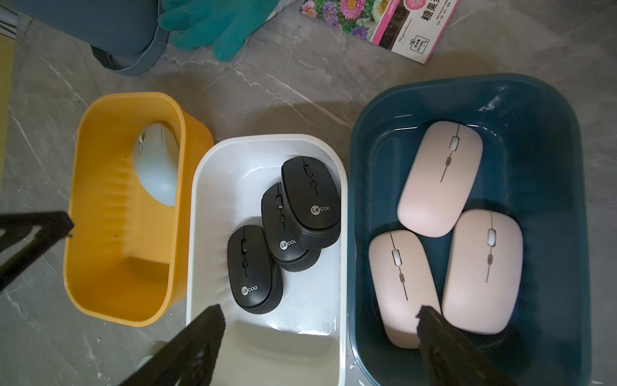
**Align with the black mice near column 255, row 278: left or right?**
Left

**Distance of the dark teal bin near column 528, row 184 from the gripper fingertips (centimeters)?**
22.9 cm

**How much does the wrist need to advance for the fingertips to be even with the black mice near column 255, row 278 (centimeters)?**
11.5 cm

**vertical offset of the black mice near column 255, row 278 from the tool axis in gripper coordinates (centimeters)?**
10.0 cm down

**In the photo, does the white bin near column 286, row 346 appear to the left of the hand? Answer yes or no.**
Yes

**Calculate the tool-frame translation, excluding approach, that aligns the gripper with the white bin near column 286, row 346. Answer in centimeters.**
3.3 cm left, 18.5 cm down

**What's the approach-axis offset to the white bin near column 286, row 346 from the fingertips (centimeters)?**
9.5 cm

